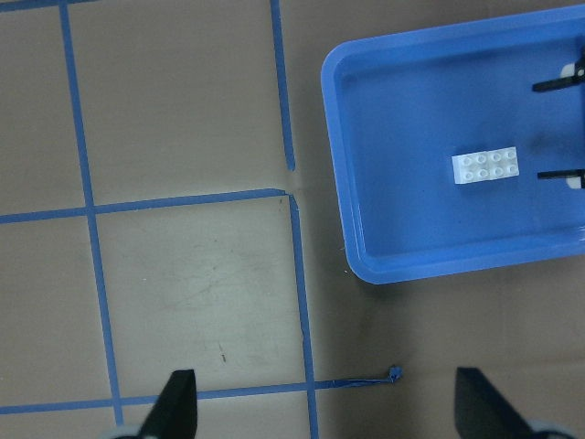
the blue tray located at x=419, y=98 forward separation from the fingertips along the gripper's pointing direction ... 34 cm
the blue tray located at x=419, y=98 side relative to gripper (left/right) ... right
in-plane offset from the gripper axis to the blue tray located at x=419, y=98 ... 13 cm to the right, 16 cm up
